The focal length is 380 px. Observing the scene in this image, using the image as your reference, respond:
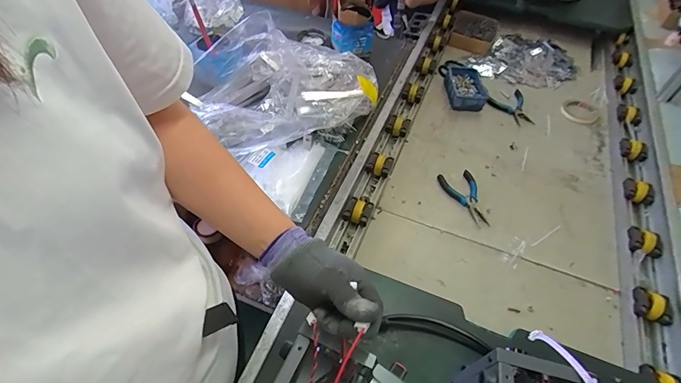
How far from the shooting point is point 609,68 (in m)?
1.25

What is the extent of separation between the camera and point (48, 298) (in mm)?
187

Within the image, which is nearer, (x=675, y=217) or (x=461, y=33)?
(x=675, y=217)

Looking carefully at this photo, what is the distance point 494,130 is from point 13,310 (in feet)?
3.44

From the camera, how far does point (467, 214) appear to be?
2.779ft

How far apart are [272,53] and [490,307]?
0.69 metres

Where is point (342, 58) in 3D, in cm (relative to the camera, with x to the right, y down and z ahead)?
(0.4, -30.1, 87.3)

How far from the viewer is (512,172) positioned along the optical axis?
0.94 meters

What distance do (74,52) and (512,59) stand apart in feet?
4.18

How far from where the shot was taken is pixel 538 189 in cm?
90.4

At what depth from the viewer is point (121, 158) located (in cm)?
24.8

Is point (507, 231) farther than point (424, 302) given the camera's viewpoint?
Yes

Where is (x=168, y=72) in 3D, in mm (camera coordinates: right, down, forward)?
(-153, -106, 339)

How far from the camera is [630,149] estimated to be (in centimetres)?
96.6

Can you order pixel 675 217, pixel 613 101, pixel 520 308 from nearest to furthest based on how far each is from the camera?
pixel 520 308, pixel 675 217, pixel 613 101

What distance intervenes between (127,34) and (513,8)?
139.9 cm

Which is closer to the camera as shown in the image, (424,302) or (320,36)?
(424,302)

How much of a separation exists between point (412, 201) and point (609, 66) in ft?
3.00

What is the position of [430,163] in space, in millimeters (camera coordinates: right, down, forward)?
(222, -67, 938)

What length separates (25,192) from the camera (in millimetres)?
176

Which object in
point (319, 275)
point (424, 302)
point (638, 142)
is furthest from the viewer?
point (638, 142)

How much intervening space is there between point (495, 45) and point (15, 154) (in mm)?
1359

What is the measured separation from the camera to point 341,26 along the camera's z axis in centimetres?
97.8
